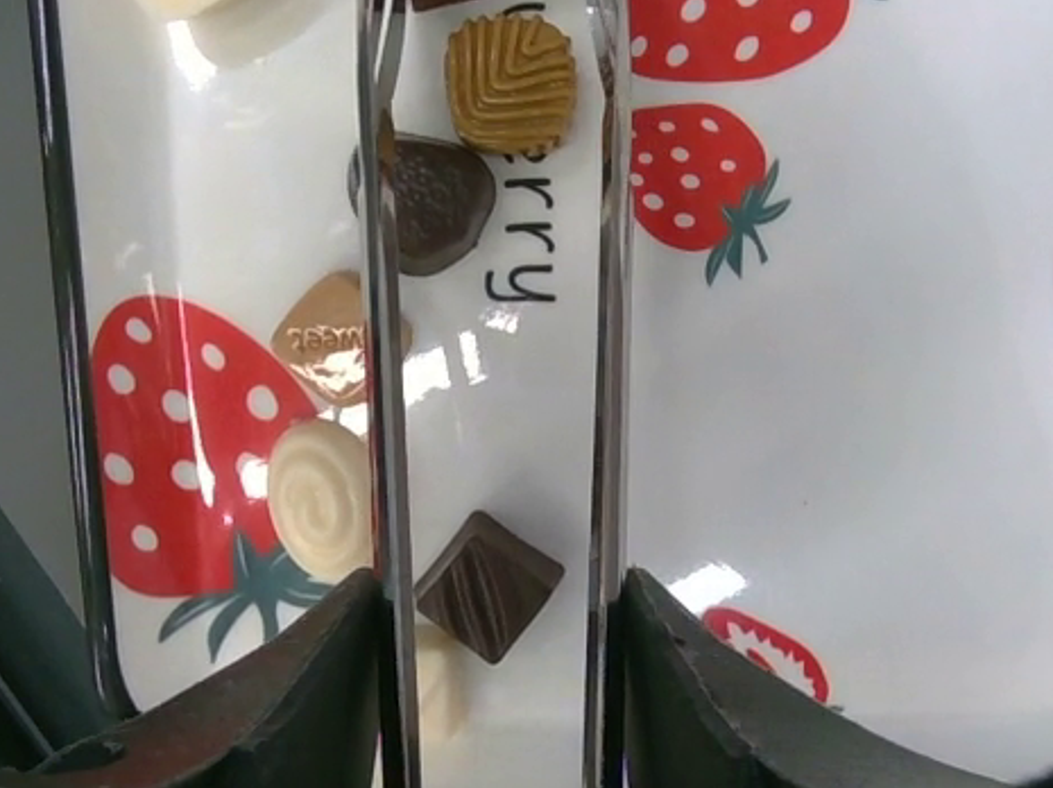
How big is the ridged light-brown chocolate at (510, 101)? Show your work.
True size ≈ 2.9 cm
Opposite edges: (510, 10), (510, 157)
Size in pixels = 157 - 10 = 147 px
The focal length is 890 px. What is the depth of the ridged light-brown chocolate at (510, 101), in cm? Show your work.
Depth = focal length * true size / size in pixels = 890 * 2.9 / 147 = 17.6 cm
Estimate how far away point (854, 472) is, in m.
0.209
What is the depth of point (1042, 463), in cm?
20.7
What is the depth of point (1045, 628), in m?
0.212
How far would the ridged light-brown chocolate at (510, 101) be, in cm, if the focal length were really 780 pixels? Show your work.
Depth = focal length * true size / size in pixels = 780 * 2.9 / 147 = 15.4 cm
